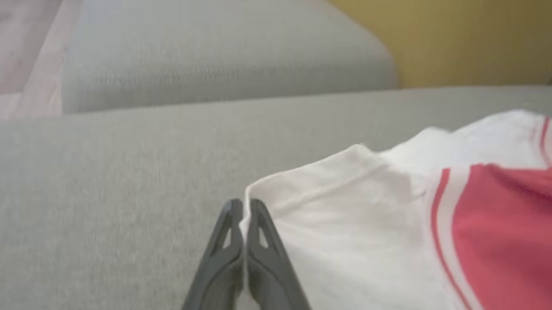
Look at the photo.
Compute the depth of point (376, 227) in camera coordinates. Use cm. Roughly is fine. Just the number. 17
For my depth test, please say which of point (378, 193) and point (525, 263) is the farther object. point (378, 193)
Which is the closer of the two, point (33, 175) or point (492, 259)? point (492, 259)
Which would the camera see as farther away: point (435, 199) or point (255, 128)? point (255, 128)
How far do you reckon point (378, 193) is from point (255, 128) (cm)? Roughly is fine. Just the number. 12
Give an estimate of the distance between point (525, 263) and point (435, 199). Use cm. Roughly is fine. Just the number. 5
